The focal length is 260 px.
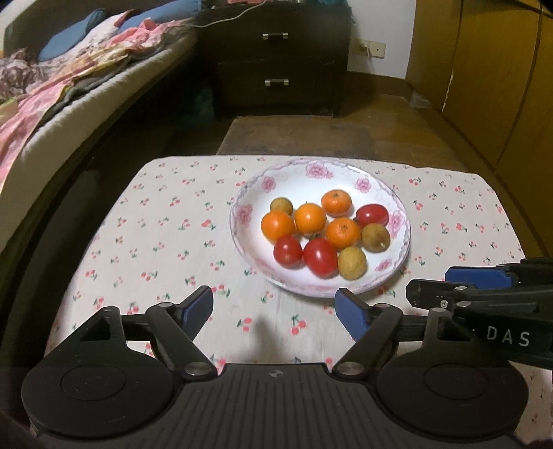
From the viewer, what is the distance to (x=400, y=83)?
3.889 ft

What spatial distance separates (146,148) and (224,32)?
0.618 m

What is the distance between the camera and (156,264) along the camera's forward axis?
0.857ft

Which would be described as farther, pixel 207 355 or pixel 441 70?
pixel 441 70

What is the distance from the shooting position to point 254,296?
239 millimetres

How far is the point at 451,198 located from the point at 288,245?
0.265m

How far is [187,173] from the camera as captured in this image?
365 millimetres

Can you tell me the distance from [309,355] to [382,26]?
1.505 m

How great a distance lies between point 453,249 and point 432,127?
1.059m

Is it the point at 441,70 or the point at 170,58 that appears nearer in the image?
the point at 170,58

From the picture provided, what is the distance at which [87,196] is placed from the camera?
12.49 inches

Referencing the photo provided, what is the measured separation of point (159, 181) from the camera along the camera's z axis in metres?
0.357

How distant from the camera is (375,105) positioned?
45.03 inches

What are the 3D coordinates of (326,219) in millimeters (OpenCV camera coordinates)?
(58, -16, 291)

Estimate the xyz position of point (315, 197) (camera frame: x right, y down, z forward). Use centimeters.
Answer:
(4.8, -4.3, 31.4)

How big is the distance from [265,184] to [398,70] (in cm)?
139.8

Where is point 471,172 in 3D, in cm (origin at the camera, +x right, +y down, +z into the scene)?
(75.5, -23.5, 76.8)

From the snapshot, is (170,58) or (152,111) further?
(170,58)

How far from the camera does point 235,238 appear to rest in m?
0.240

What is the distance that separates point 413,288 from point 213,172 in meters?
0.305

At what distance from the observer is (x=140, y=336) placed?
8.6cm

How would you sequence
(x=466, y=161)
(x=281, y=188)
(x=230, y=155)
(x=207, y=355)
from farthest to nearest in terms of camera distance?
1. (x=466, y=161)
2. (x=230, y=155)
3. (x=281, y=188)
4. (x=207, y=355)

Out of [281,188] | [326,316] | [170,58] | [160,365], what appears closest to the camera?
[160,365]
